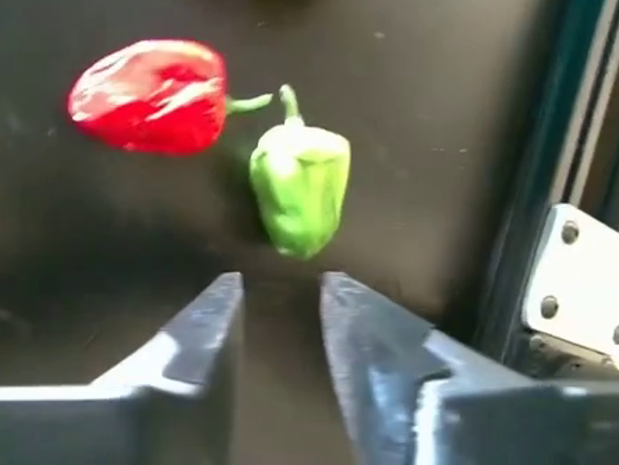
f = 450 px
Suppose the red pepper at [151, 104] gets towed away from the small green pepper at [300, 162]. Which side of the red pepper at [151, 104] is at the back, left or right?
right

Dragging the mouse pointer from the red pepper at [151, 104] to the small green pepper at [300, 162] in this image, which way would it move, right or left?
right

